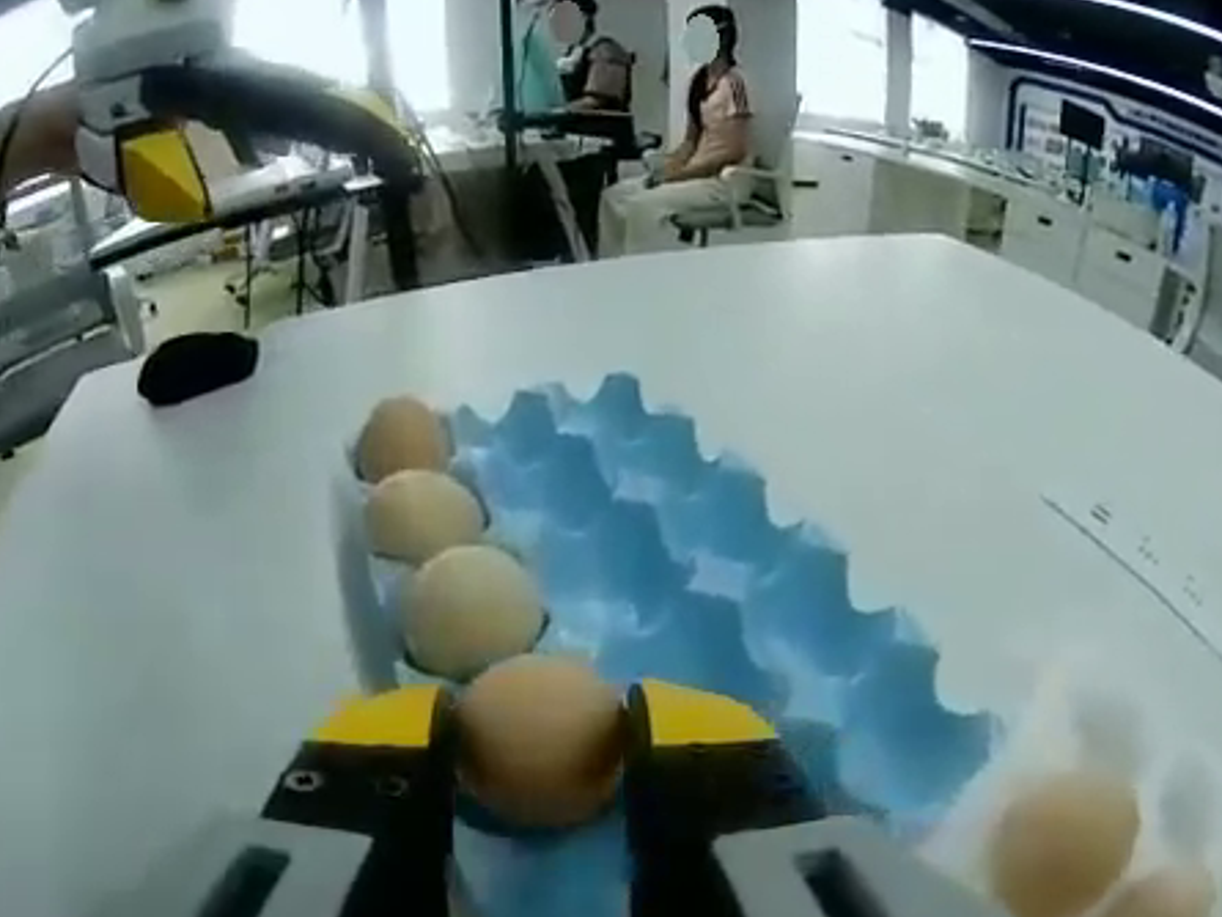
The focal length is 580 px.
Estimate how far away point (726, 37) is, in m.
1.713
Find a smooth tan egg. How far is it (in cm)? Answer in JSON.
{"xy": [402, 437], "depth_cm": 22.5}
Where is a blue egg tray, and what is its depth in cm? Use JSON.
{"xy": [663, 564], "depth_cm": 17.7}
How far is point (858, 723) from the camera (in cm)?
12.6
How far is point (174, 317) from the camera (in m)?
2.728
